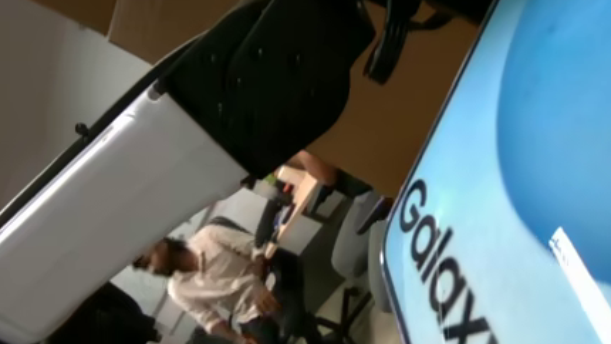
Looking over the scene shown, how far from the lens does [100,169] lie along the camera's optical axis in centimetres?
21.0

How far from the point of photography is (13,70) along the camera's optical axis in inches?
110.89

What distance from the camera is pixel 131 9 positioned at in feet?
2.51

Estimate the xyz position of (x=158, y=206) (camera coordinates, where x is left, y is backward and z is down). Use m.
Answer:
(0.066, -0.216, 0.016)

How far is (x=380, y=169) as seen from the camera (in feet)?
2.82

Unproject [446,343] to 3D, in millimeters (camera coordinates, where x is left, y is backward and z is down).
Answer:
(-16, -51, 20)

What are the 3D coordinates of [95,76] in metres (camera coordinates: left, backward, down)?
(1.205, -2.830, -0.551)

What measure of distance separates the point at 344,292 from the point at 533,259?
8.384ft

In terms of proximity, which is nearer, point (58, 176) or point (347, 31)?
point (347, 31)

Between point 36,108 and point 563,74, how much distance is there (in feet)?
10.77

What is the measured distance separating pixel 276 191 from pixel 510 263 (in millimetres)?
2491

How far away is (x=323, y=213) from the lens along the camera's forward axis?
2.36 m

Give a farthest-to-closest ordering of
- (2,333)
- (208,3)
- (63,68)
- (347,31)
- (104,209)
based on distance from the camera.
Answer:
(63,68) > (208,3) > (2,333) > (104,209) > (347,31)

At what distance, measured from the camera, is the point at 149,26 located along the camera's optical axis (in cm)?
76.7

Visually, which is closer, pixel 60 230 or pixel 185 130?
pixel 185 130

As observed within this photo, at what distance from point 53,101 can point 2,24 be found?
0.45 m

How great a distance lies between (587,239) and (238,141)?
0.540 ft

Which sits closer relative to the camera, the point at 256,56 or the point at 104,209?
the point at 256,56

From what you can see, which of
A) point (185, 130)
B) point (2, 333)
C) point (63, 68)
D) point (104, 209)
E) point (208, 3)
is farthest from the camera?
point (63, 68)

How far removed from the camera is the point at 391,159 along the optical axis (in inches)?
33.39

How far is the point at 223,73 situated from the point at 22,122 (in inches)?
126.05

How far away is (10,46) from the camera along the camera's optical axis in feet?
9.09

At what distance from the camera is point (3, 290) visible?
246mm
